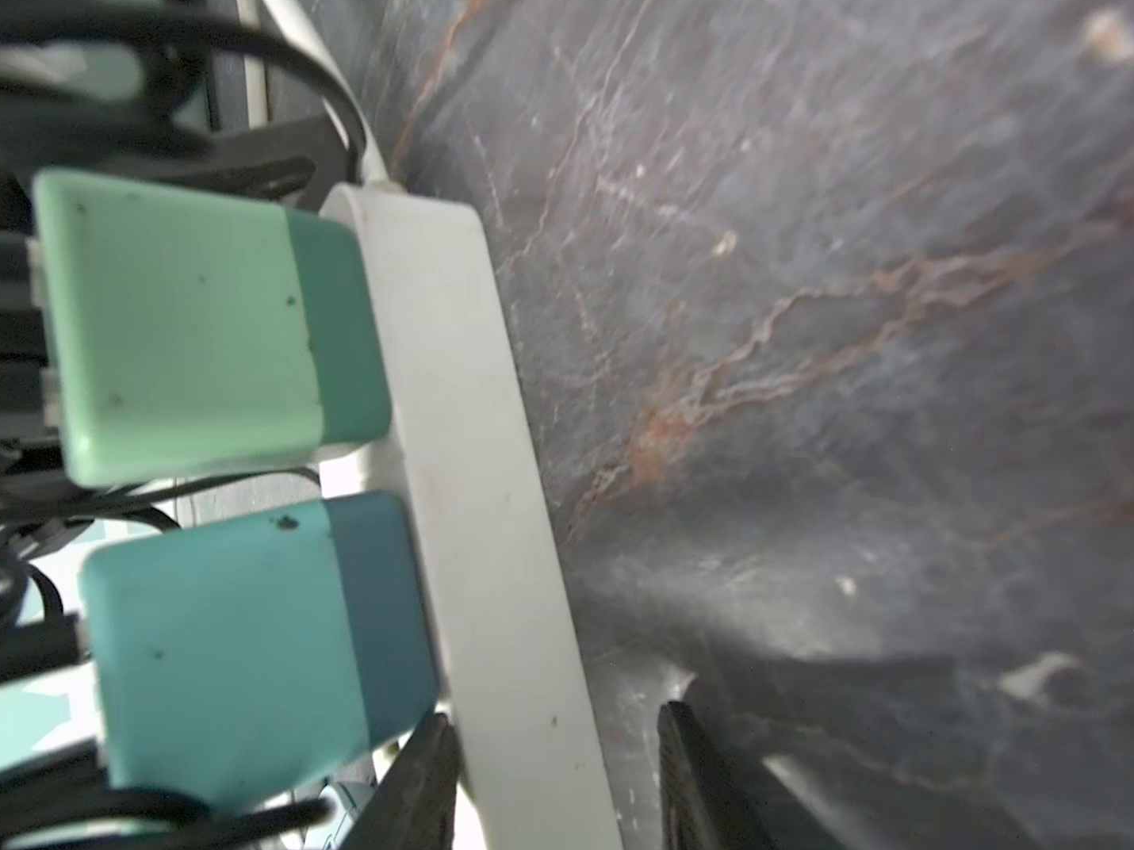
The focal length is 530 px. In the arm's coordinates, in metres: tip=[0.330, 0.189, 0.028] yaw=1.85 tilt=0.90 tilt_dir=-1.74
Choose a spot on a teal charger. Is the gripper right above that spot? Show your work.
Teal charger: pixel (261, 650)
Spot straight below the gripper: (627, 715)
Offset right in the picture ≈ -0.018 m
Offset up in the picture ≈ 0.026 m
Picture right, in the arm's axes = (cos(yaw), sin(yaw)) = (cos(1.85), sin(1.85)) = (-0.276, 0.961)
Picture up, in the arm's axes = (-sin(yaw), cos(yaw)) = (-0.961, -0.276)
Move = offset right × picture right + offset up × picture up = -0.018 × (-0.276, 0.961) + 0.026 × (-0.961, -0.276) = (-0.020, -0.024) m
New position = tip + move = (0.330, 0.189) + (-0.020, -0.024) = (0.310, 0.165) m
Distance to move = √((-0.020)² + (-0.024)²) = 0.031 m
Lined up (within 0.02 m)? 0.031 ≥ 0.02, so no
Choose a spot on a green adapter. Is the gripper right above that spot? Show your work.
Green adapter: pixel (203, 296)
Spot straight below the gripper: (627, 715)
Offset right in the picture ≈ -0.031 m
Offset up in the picture ≈ 0.074 m
Picture right, in the arm's axes = (cos(yaw), sin(yaw)) = (cos(1.85), sin(1.85)) = (-0.276, 0.961)
Picture up, in the arm's axes = (-sin(yaw), cos(yaw)) = (-0.961, -0.276)
Move = offset right × picture right + offset up × picture up = -0.031 × (-0.276, 0.961) + 0.074 × (-0.961, -0.276) = (-0.063, -0.050) m
New position = tip + move = (0.330, 0.189) + (-0.063, -0.050) = (0.267, 0.139) m
Distance to move = √((-0.063)² + (-0.050)²) = 0.080 m
Lined up (within 0.02 m)? 0.080 ≥ 0.02, so no
